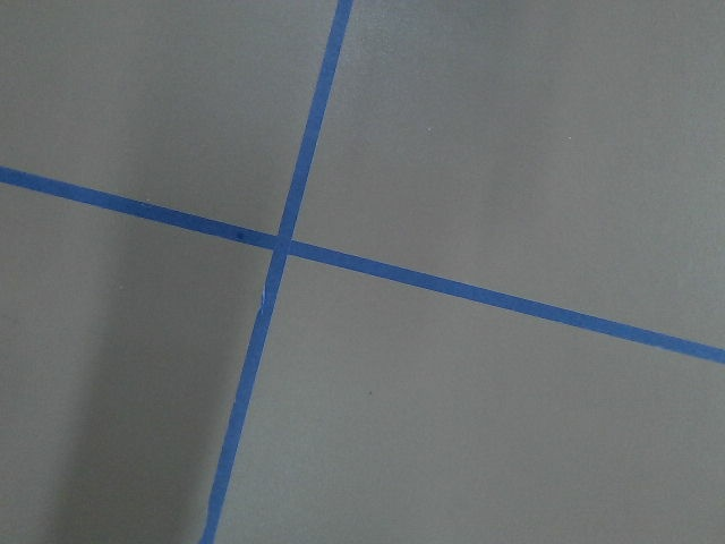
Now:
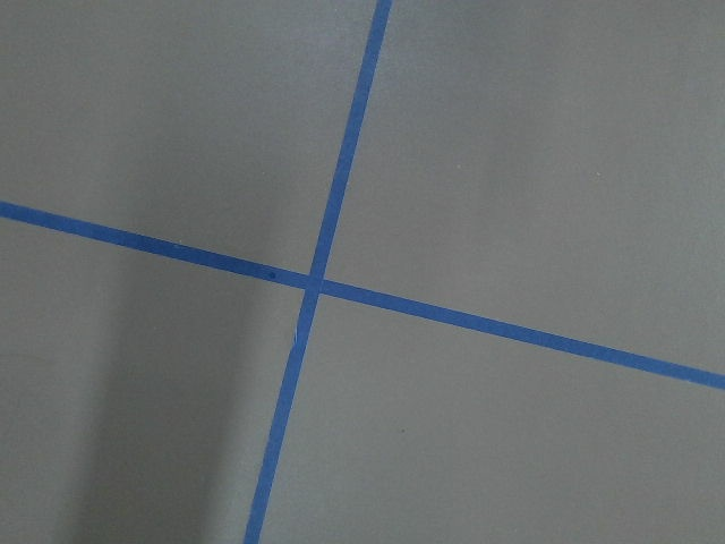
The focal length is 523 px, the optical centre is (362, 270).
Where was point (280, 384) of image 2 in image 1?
[247, 345]
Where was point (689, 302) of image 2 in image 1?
[663, 268]
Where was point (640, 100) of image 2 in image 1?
[615, 64]
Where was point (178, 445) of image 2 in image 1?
[144, 405]
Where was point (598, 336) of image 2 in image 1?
[570, 301]
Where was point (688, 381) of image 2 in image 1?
[661, 348]
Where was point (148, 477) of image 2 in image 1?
[114, 436]
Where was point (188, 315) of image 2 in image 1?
[155, 274]
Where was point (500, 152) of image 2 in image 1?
[472, 115]
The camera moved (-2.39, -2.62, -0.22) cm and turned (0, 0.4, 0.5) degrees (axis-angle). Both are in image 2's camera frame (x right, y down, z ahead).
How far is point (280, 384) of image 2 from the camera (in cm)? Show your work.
In image 1: (247, 345)
Lens distortion: small
With the camera's turn undone = (247, 345) rotated by (0, -0.4, -0.5) degrees = (244, 346)
Parallax in y = 346 − 384 = -38 px
Pixels from centre = 346 − 270 = 76 px
Depth = (focal length × move down − pixels from centre × move ahead) ÷ parallax = (523 × (-2.62) − 76 × (-0.22)) ÷ (-38) = (-1370.26 − (-16.72)) ÷ (-38) = -1353.54 ÷ (-38) = 35.6 cm
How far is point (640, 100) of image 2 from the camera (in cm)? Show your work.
In image 1: (615, 64)
Lens distortion: small
With the camera's turn undone = (615, 64) rotated by (0, -0.4, -0.5) degrees = (609, 63)
Parallax in y = 63 − 100 = -37 px
Pixels from centre = 63 − 270 = -207 px
Depth = (focal length × move down − pixels from centre × move ahead) ÷ parallax = (523 × (-2.62) − (-207) × (-0.22)) ÷ (-37) = (-1370.26 − 45.54) ÷ (-37) = -1415.8 ÷ (-37) = 38.3 cm
